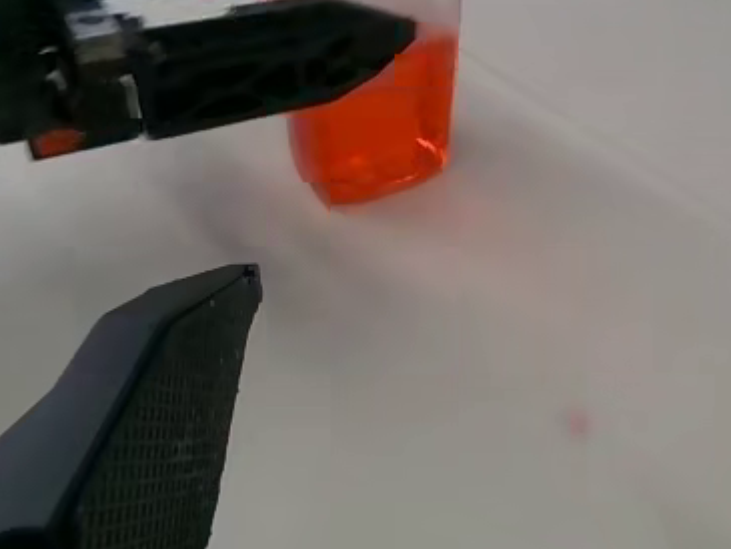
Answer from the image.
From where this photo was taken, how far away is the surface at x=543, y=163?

29.6 centimetres

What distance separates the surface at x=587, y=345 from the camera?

23.6 centimetres

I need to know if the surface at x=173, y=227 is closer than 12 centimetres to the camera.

no

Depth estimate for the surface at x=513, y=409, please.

22.3 centimetres

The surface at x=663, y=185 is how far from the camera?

28.4 centimetres

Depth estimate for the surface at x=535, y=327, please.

24.2 centimetres

